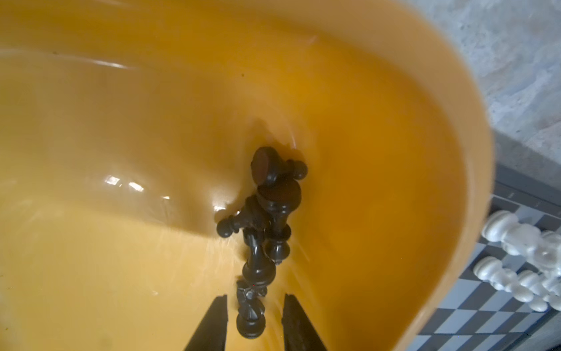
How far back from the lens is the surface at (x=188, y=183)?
roughly 9.4 centimeters

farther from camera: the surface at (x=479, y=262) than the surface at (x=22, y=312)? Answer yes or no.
yes

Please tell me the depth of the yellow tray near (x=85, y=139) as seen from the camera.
roughly 7.7 centimeters

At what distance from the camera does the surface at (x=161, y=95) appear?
roughly 7.9 centimeters

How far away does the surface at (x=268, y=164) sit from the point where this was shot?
roughly 9.1 centimeters

